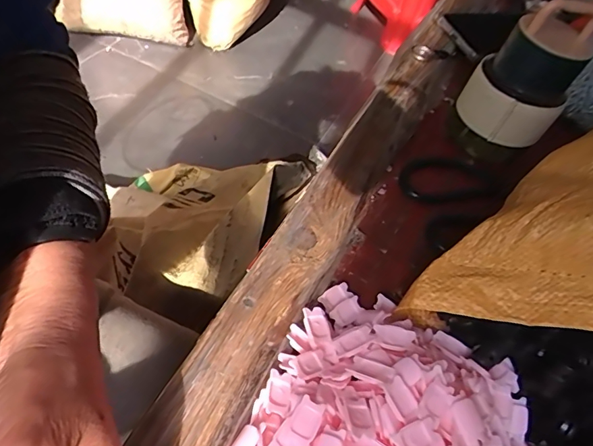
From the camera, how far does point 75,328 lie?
193 mm

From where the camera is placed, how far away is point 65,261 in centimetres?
20.9

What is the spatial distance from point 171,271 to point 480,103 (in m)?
0.334

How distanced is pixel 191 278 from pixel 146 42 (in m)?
1.358

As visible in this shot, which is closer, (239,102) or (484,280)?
(484,280)

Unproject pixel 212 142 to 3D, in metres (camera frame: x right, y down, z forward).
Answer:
(-0.246, -0.234, 1.337)

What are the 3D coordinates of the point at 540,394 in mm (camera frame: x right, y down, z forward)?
(136, 96, 259)

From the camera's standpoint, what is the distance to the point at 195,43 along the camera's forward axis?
1.722 metres

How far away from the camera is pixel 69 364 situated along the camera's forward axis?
0.179 metres

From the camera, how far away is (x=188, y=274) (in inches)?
18.52

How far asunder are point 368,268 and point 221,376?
135 mm

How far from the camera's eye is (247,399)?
0.764ft

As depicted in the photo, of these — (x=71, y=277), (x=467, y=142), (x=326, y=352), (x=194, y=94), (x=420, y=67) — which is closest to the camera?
(x=71, y=277)

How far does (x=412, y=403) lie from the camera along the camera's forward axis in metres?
0.228

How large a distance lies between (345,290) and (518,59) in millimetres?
231

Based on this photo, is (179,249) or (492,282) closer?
(492,282)

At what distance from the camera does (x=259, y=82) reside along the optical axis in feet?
5.238

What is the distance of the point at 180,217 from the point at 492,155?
1.128 feet

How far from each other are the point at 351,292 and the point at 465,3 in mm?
475

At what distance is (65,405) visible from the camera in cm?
16.6

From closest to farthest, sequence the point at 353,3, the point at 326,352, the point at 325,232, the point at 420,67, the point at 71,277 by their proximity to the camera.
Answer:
1. the point at 71,277
2. the point at 326,352
3. the point at 325,232
4. the point at 420,67
5. the point at 353,3

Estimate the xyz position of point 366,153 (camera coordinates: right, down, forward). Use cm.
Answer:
(5.7, -5.6, 37.8)

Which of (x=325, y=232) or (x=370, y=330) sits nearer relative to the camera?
(x=370, y=330)
